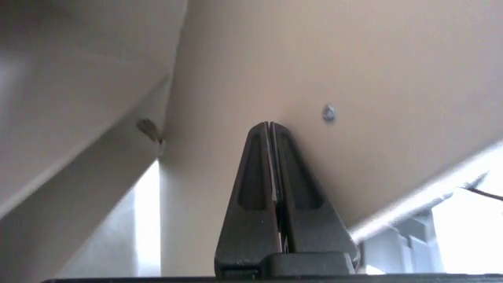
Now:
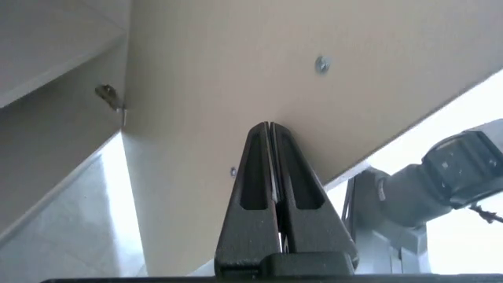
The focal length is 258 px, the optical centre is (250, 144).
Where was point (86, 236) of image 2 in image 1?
[128, 263]
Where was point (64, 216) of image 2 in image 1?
[106, 244]
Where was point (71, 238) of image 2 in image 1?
[114, 266]
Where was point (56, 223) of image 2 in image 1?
[99, 252]
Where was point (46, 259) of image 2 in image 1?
out of view
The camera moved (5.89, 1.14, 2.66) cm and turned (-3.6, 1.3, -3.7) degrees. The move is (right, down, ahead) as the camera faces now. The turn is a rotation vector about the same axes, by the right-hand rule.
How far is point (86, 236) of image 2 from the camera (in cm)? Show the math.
Same point in image 1: (128, 263)
Lens distortion: small
Without the rotation = (128, 263) rotated by (3.6, -1.3, 3.7) degrees = (117, 237)
Shift in x = 117 − 86 = 31 px
Pixels from centre = 117 − 250 = -133 px
Depth = (focal length × move right − pixels from centre × move ahead) ÷ shift = (258 × 5.89 − (-133) × 2.66) ÷ 31 = (1519.62 − (-353.78)) ÷ 31 = 1873.4 ÷ 31 = 60.4 cm
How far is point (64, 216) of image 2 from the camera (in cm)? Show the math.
Same point in image 1: (106, 244)
Lens distortion: small
Without the rotation = (106, 244) rotated by (3.6, -1.3, 3.7) degrees = (96, 217)
Shift in x = 96 − 64 = 32 px
Pixels from centre = 96 − 250 = -154 px
Depth = (focal length × move right − pixels from centre × move ahead) ÷ shift = (258 × 5.89 − (-154) × 2.66) ÷ 32 = (1519.62 − (-409.64)) ÷ 32 = 1929.26 ÷ 32 = 60.3 cm
